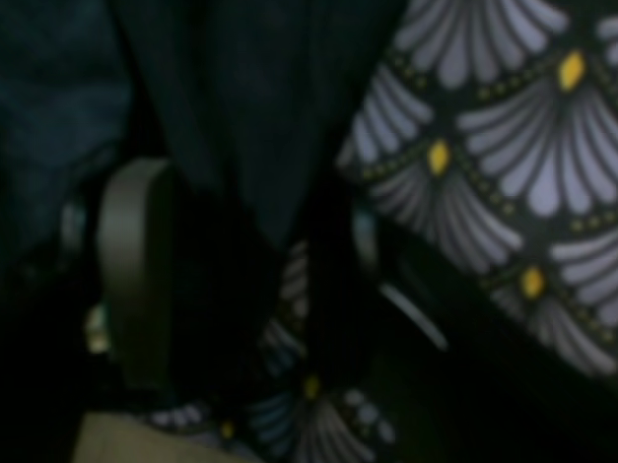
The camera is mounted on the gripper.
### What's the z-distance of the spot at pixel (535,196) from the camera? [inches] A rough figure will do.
4 inches from the camera.

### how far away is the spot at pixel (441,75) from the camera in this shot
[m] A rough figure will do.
It's roughly 0.10 metres from the lens.

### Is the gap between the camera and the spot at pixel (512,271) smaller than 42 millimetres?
no

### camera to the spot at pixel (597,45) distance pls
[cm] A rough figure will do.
9 centimetres.

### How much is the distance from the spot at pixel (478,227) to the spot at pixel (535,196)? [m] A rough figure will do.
It's about 0.01 metres.

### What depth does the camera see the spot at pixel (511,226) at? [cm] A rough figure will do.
10 centimetres from the camera.

